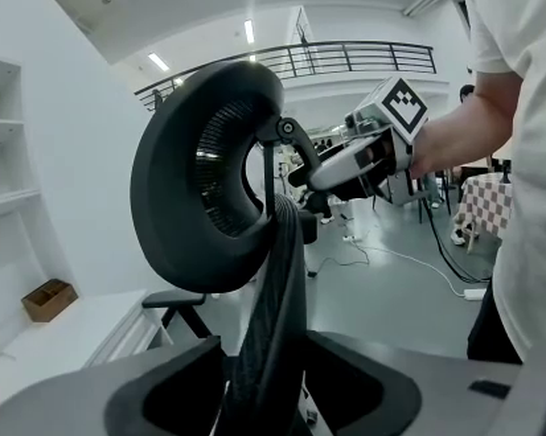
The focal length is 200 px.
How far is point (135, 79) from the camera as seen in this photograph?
4.938 meters

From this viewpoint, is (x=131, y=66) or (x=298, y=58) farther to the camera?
(x=131, y=66)

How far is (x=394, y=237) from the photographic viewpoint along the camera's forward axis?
233.4 centimetres

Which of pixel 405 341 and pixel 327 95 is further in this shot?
pixel 327 95

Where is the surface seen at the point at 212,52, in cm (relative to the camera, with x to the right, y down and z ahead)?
(-181.7, -530.9, 517.1)

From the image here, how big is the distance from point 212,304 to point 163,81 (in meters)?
5.107

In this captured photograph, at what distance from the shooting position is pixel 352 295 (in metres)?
1.601

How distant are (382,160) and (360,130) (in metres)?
0.055

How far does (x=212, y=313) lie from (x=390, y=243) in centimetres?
213.6

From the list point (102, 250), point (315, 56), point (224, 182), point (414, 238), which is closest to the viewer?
point (224, 182)

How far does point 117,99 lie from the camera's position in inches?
52.81

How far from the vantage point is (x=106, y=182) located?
108.3cm

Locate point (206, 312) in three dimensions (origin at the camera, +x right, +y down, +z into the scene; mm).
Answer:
(-619, 897, 1703)

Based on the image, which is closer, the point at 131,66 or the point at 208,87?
the point at 208,87

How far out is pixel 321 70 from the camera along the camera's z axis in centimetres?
402.8

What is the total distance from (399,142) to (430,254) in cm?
220.2

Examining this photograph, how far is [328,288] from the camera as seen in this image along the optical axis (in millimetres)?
1772

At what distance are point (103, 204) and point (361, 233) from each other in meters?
2.883

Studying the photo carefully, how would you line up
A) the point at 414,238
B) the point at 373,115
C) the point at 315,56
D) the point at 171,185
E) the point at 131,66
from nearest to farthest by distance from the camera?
the point at 171,185
the point at 373,115
the point at 414,238
the point at 315,56
the point at 131,66

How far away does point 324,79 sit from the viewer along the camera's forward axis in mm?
3834

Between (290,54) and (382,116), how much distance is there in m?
4.947

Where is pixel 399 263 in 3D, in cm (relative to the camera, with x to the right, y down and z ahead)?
(127.9, 44.1, 180.8)

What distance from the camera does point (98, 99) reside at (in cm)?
108.0
